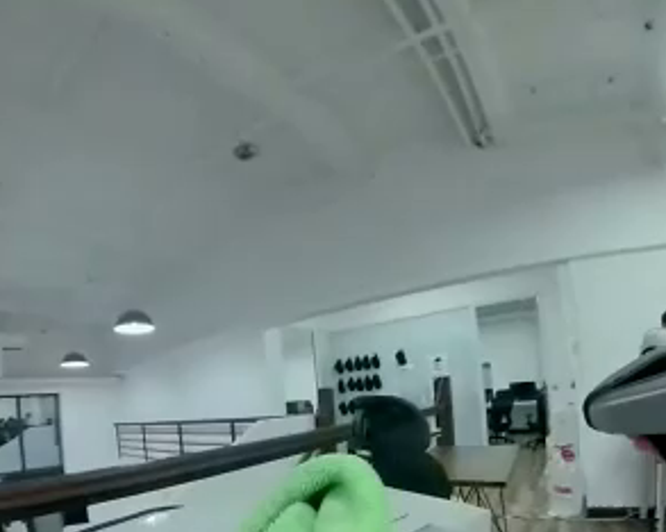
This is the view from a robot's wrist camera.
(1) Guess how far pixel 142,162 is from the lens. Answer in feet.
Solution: Roughly 10.8 feet
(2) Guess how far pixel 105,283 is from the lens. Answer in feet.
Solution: Roughly 15.5 feet
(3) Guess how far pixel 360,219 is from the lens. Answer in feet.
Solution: Roughly 12.5 feet
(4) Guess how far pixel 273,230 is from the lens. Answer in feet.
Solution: Roughly 14.0 feet
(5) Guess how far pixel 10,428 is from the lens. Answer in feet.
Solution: Roughly 14.1 feet
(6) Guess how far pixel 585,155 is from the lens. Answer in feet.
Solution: Roughly 9.7 feet
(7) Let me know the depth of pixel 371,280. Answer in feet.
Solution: Roughly 11.7 feet
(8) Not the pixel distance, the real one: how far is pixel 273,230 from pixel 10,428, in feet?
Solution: Roughly 19.7 feet
